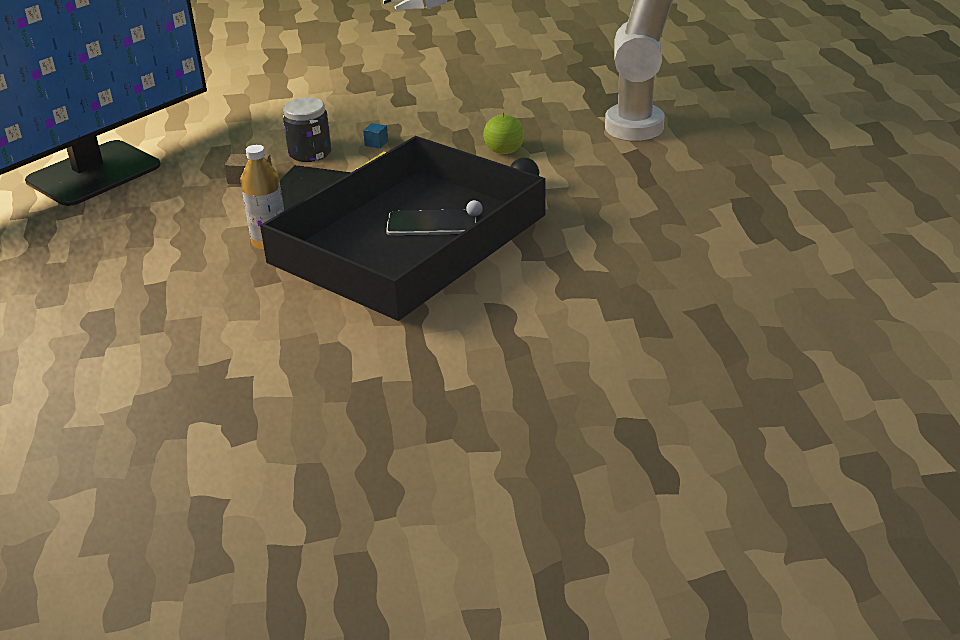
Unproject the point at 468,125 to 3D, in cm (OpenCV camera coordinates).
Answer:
(-2.4, -40.1, 236.4)

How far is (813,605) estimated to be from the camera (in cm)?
131.1

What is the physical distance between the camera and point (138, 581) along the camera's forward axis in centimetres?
137.9

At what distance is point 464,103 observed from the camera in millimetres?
2452

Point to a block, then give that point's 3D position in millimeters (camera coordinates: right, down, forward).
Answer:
[375,135], at (-208, -367, 2279)

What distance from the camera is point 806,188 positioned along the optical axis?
209.8cm

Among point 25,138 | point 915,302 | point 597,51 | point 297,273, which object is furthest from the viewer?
point 597,51

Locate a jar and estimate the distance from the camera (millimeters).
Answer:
(306, 129), 2210 millimeters

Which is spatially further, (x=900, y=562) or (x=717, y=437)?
(x=717, y=437)

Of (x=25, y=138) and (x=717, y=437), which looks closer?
(x=717, y=437)

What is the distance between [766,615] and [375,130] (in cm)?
132.3

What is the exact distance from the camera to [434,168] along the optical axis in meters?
2.168

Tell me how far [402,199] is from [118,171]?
0.577 m

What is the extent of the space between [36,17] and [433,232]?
806mm

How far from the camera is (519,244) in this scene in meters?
1.976

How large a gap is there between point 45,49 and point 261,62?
674mm

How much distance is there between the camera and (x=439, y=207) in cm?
208.4

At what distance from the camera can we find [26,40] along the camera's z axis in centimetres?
204.0

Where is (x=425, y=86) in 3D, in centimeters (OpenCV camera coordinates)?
(-12.0, -51.6, 253.2)
